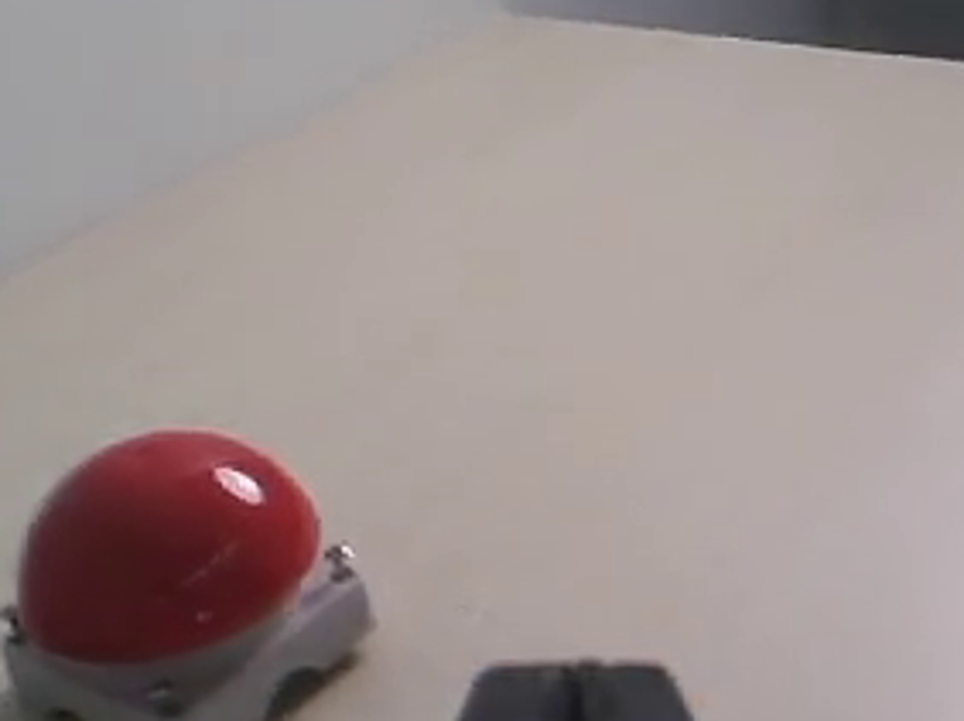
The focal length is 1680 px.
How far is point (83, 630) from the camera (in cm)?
48.8
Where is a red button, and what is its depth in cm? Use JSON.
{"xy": [182, 534], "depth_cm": 49.2}
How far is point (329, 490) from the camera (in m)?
0.624
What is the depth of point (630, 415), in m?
0.658
